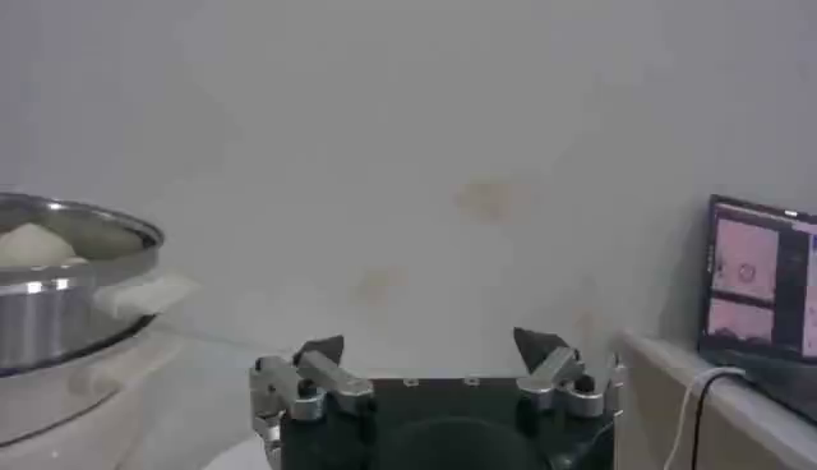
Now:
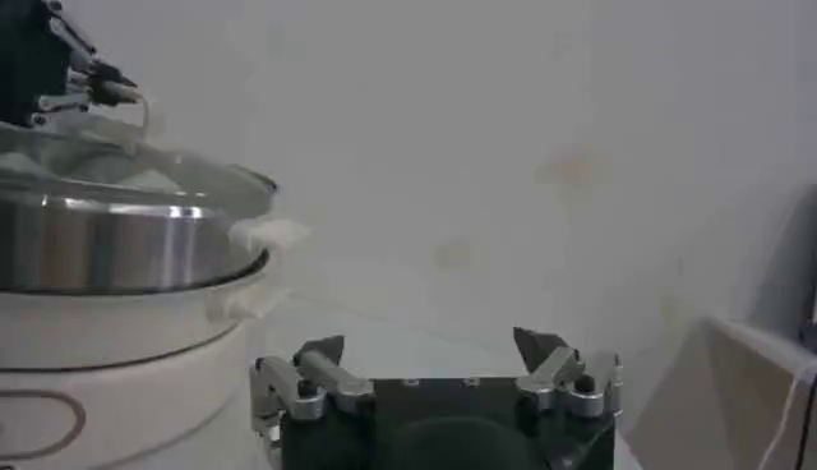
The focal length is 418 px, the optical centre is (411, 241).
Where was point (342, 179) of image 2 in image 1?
[259, 218]
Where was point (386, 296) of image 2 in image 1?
[310, 334]
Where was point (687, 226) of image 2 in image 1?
[595, 249]
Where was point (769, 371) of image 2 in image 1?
[668, 384]
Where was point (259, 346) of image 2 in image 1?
[166, 401]
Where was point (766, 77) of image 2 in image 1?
[652, 110]
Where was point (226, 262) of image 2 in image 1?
[90, 333]
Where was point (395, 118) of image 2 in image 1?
[309, 155]
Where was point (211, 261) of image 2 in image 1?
[74, 333]
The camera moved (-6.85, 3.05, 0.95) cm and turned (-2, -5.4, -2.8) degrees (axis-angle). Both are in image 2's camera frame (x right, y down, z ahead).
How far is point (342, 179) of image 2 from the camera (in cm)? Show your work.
Match in image 1: (259, 218)
Lens distortion: small
Without the rotation = (259, 218) rotated by (2, 5.4, 2.8) degrees = (303, 198)
Parallax in x = 303 - 342 = -39 px
Pixels from centre = 303 - 411 = -108 px
Depth = (focal length × move right - pixels from centre × move ahead) / parallax = (418 × (-6.85) - (-108) × 0.95) / (-39) = (-2863.3 - (-102.6)) / (-39) = -2760.7 / (-39) = 70.8 cm
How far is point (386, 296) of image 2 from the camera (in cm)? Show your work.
Match in image 1: (310, 334)
Lens distortion: small
Without the rotation = (310, 334) rotated by (2, 5.4, 2.8) degrees = (347, 313)
Parallax in x = 347 - 386 = -39 px
Pixels from centre = 347 - 411 = -64 px
Depth = (focal length × move right - pixels from centre × move ahead) / parallax = (418 × (-6.85) - (-64) × 0.95) / (-39) = (-2863.3 - (-60.8)) / (-39) = -2802.5 / (-39) = 71.9 cm
